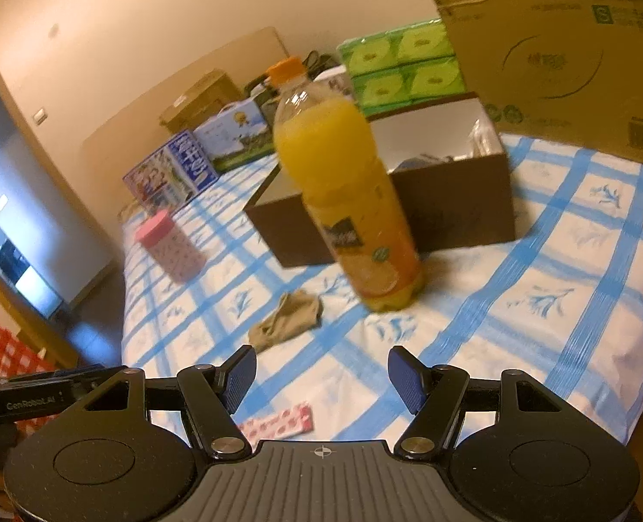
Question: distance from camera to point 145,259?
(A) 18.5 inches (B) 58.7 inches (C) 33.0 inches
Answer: C

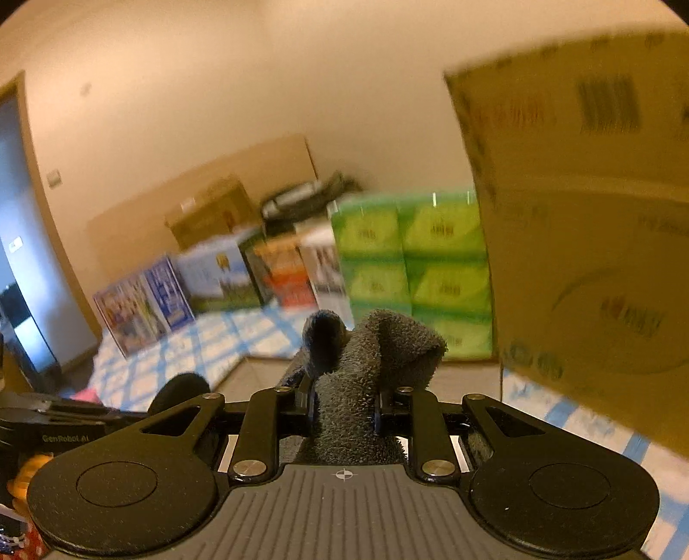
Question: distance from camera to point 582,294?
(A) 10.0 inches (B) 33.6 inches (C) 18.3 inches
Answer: A

